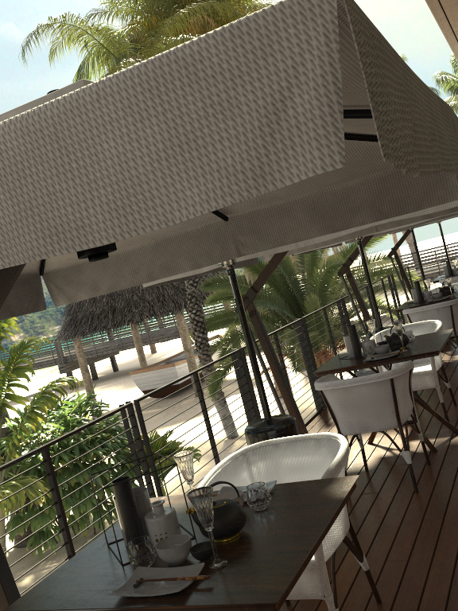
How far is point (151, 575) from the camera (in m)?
2.050
